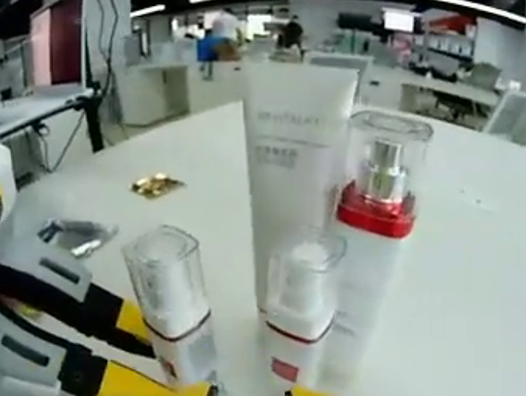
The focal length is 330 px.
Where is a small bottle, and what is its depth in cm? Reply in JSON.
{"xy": [170, 275], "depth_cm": 12.5}
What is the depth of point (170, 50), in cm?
298.0
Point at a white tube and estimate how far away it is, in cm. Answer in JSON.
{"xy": [299, 105], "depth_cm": 14.5}
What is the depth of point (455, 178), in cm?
49.5
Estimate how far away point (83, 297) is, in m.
0.165
